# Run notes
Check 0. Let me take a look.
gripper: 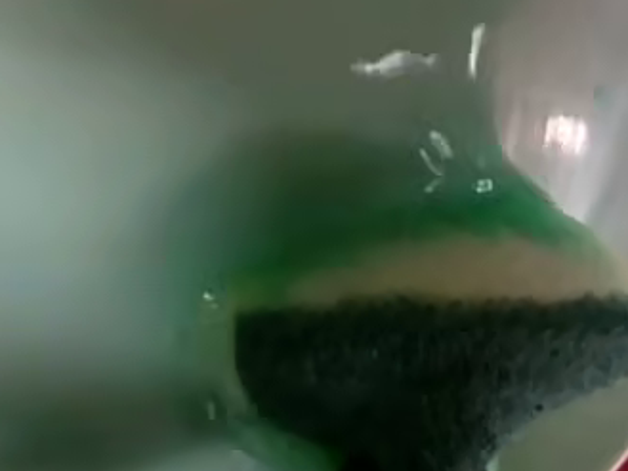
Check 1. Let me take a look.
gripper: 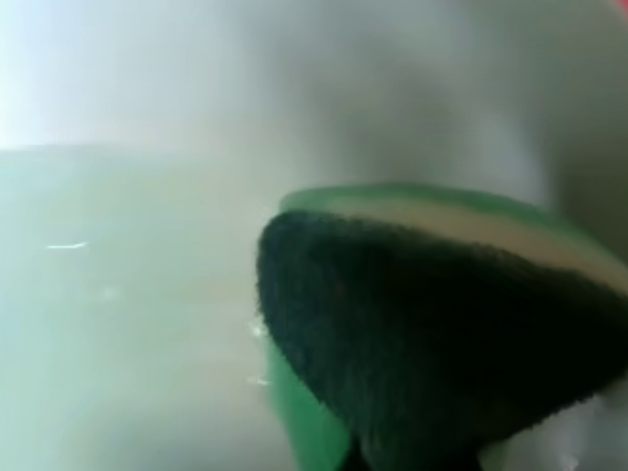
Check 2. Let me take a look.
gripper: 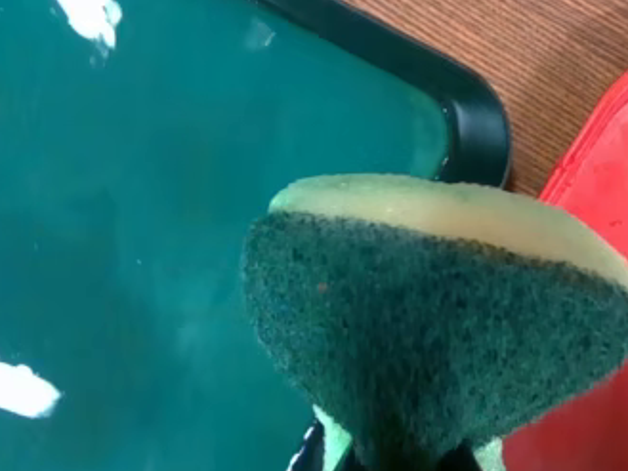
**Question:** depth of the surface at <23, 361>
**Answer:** Approx. 222mm.

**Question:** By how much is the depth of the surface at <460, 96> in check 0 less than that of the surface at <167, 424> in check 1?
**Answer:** 23mm.

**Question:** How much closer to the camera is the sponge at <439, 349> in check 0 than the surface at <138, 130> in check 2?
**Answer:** 128mm.

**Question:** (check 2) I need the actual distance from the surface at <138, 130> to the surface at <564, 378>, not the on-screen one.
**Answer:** Approx. 159mm.

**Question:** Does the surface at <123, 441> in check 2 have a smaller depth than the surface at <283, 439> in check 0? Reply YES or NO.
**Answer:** NO.

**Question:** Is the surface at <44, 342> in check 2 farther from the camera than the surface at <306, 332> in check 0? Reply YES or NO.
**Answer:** YES.

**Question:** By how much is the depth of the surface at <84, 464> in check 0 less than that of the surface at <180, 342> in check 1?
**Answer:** 21mm.

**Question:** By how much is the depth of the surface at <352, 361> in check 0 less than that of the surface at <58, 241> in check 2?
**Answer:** 137mm.

